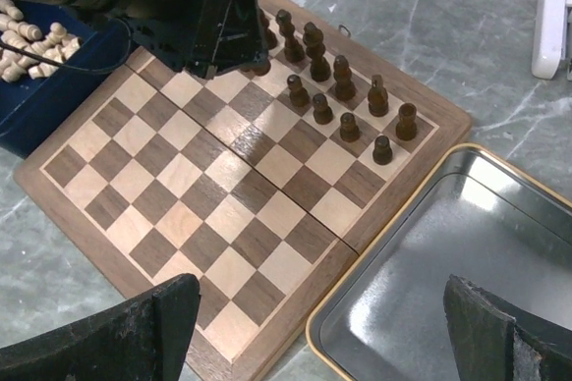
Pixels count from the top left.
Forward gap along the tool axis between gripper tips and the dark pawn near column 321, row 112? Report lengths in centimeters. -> Approx. 21.3 cm.
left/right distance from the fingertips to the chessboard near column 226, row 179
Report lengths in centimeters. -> Something like 8.5 cm to the left.
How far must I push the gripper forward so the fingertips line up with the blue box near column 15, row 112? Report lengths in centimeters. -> 22.1 cm ahead.
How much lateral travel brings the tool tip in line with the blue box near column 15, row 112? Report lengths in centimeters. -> 26.4 cm to the left to line up with the blue box near column 15, row 112.
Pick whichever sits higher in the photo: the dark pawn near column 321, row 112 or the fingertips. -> The dark pawn near column 321, row 112 is higher in the photo.
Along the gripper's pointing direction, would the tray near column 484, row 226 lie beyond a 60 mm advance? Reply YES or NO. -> YES
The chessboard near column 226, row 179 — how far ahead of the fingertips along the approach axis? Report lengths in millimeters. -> Around 177 mm forward.
